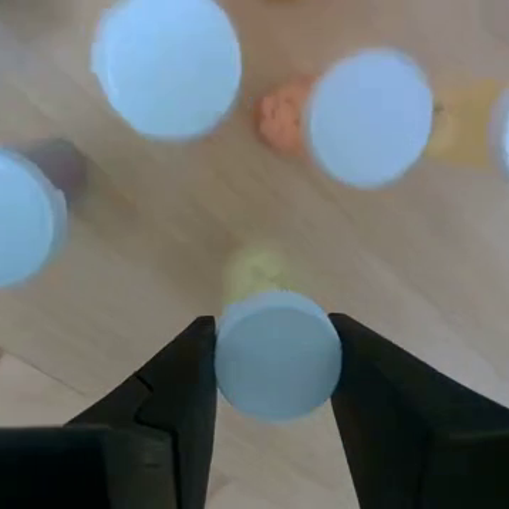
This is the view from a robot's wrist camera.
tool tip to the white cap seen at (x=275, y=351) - 20 millimetres.
